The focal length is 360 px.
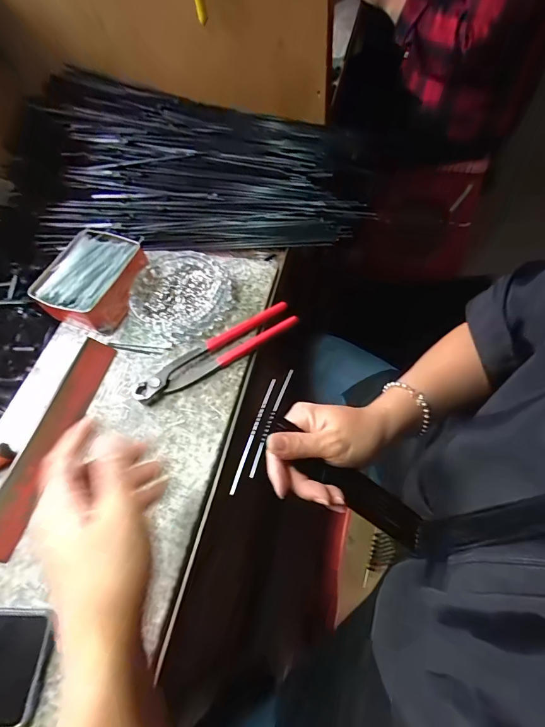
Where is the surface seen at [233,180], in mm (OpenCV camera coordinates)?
(-60, -278, 545)

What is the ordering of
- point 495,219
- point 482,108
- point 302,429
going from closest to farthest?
point 302,429 → point 482,108 → point 495,219

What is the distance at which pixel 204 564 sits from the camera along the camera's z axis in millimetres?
731

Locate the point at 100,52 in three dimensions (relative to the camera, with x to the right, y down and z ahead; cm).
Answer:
(-33.5, -60.6, 69.6)

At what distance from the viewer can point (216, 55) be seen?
62.5 centimetres

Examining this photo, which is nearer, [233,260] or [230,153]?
[233,260]

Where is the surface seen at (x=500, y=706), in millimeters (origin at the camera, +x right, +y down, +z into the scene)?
(117, 175, 183)

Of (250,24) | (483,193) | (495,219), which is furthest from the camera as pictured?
(495,219)

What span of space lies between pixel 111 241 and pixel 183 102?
0.323m

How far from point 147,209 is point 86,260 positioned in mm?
148

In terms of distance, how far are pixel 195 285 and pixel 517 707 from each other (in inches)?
17.63

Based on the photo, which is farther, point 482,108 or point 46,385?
point 482,108

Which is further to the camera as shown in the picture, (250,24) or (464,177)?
(464,177)

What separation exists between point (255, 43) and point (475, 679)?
79.6cm

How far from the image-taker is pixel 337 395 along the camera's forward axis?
1.769ft

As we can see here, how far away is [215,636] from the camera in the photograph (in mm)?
672

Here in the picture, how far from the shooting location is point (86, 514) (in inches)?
7.66

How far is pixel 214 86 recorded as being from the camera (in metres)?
0.684

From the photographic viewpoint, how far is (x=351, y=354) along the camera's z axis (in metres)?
0.565

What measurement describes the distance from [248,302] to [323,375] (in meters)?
0.169

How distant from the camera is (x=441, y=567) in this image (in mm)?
307

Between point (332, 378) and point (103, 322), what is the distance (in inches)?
12.76

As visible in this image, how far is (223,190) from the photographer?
0.540 metres
